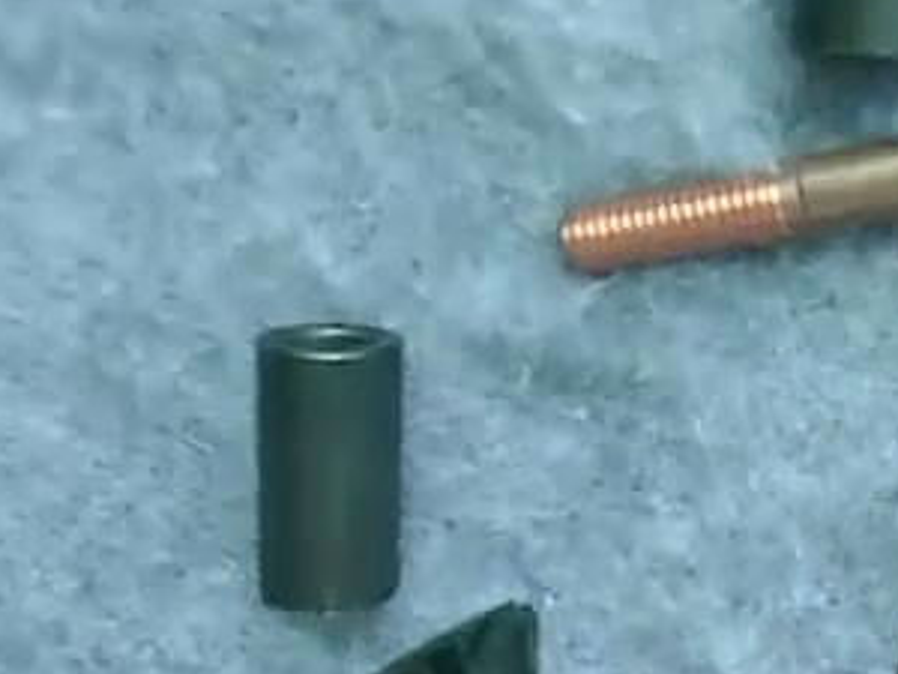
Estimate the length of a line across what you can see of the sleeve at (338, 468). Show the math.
Actual size ≈ 1.8 cm
Endpoints: (258, 468), (402, 468)
Size in the image = 402 − 258 = 144 px
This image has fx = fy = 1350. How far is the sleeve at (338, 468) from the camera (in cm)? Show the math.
Distance = focal length × actual size ÷ size in the image = 1350 × 1.8 ÷ 144 = 16.9 cm
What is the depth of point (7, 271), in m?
0.180
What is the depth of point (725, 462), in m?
0.174
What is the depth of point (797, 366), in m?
0.170
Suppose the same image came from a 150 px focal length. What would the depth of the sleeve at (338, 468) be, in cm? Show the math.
Distance = focal length × actual size ÷ size in the image = 150 × 1.8 ÷ 144 = 1.9 cm
